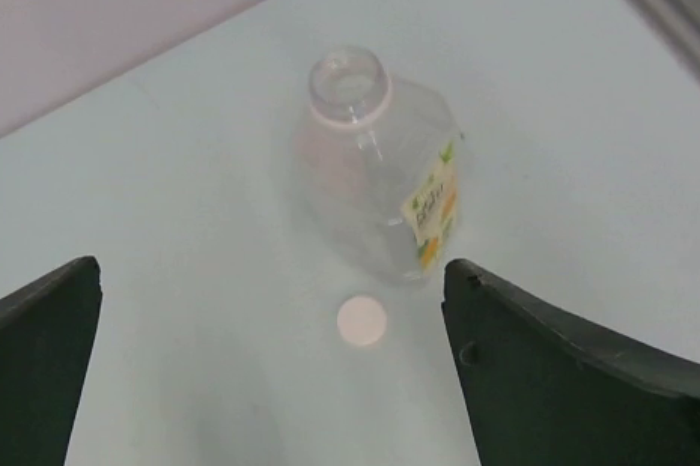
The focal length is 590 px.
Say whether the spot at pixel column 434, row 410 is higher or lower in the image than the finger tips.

lower

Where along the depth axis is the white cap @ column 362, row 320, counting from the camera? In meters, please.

0.448

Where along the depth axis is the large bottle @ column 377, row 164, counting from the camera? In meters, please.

0.300

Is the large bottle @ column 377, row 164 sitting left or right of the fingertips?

right

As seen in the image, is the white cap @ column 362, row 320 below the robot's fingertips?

yes

